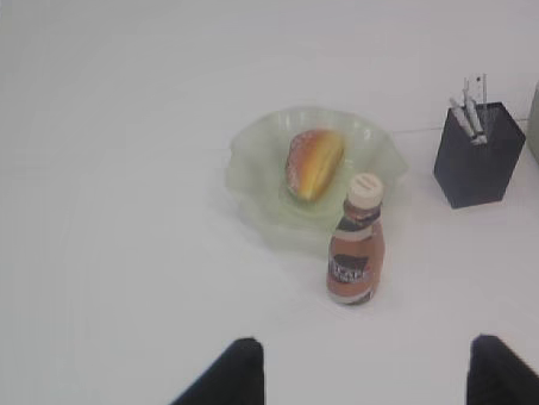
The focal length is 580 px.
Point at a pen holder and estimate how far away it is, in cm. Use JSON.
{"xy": [471, 173], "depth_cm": 70.3}
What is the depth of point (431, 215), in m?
0.735
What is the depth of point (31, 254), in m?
0.646
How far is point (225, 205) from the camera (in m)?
0.716
